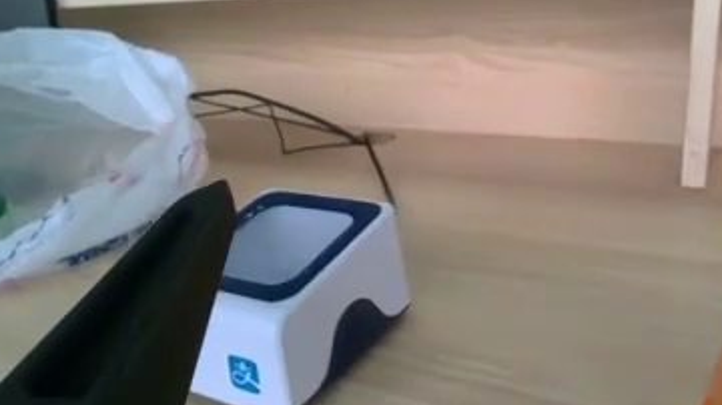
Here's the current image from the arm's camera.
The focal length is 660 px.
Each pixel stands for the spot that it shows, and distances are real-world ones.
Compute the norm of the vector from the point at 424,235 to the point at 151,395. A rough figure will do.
Approximately 16 in
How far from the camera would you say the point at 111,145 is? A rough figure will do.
Approximately 27 in
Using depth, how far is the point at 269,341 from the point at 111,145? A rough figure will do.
Approximately 18 in
